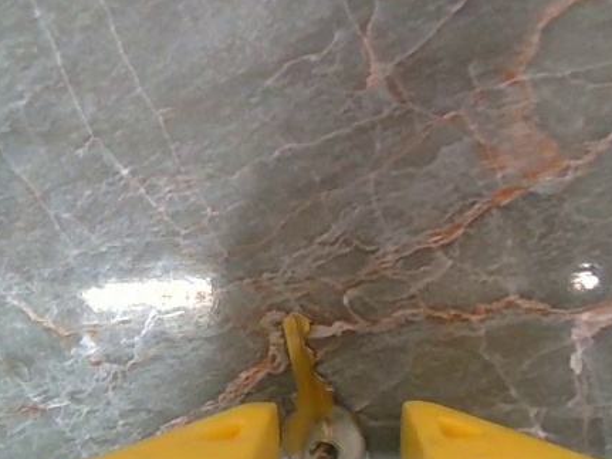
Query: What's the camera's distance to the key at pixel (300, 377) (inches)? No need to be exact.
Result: 4 inches
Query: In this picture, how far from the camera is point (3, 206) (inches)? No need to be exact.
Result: 4 inches
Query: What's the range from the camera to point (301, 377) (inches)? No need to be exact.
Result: 4 inches
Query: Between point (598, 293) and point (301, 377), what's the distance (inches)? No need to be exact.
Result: 2 inches
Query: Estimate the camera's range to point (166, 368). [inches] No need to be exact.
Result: 4 inches
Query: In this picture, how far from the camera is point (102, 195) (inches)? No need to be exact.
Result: 3 inches
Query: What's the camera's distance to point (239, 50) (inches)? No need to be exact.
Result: 3 inches
